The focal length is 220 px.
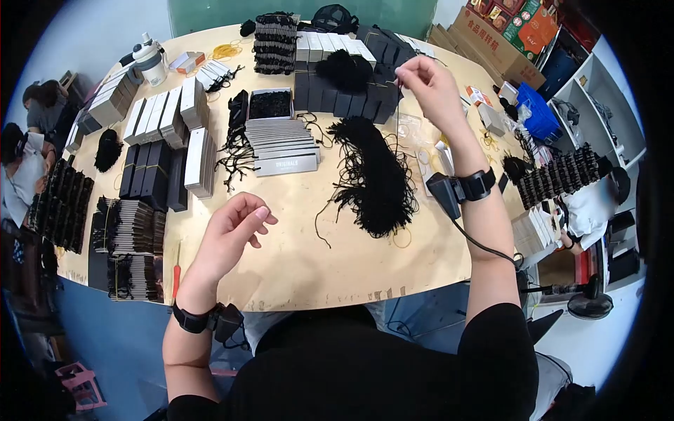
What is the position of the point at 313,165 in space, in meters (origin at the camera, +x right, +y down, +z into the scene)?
(-0.021, -0.090, 0.434)

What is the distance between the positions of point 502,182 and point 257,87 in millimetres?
809

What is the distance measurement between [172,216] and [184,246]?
0.247 feet

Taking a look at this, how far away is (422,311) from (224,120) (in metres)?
1.362

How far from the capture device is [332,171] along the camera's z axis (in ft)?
1.450

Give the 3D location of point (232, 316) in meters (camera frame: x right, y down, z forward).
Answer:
(-0.120, 0.142, 0.244)

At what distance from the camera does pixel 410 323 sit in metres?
1.097

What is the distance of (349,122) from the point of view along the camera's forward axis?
1.615 ft

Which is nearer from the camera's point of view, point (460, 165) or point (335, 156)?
point (460, 165)

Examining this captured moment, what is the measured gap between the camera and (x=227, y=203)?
24.4cm

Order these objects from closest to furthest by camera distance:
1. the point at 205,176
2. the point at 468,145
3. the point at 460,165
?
the point at 468,145, the point at 460,165, the point at 205,176

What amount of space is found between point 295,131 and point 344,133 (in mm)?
120

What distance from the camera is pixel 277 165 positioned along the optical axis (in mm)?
420

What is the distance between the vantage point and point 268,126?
0.429 m

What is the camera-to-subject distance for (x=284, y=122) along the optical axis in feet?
1.430

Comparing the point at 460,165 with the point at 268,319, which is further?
the point at 268,319

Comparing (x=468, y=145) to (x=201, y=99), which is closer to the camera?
(x=468, y=145)

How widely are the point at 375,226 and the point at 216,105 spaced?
496 millimetres

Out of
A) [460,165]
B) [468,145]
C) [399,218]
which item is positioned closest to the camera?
[468,145]

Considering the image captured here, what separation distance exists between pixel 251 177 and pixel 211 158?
0.097 metres

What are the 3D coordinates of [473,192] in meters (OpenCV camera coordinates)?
(0.200, -0.022, 0.236)

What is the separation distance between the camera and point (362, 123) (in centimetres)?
49.5

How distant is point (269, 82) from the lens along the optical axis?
51.3 centimetres
